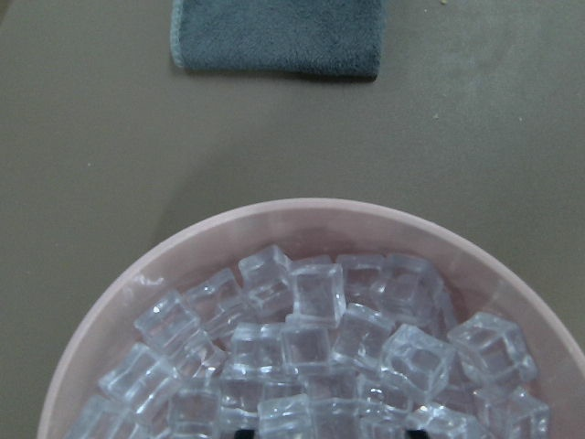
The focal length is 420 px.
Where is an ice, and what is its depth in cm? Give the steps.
Pixel: (415, 360)
Edges: (388, 339), (446, 384)
Size in the image = √((446 − 388)² + (384 − 339)²) = 73 px
Physical size ≈ 3.0 cm
Distance from the camera = focal length × physical size / size in the image = 420 × 3.0 / 73 = 17.3 cm
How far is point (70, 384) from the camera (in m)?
0.16
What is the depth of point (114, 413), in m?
0.17
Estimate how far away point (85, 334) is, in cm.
15.2
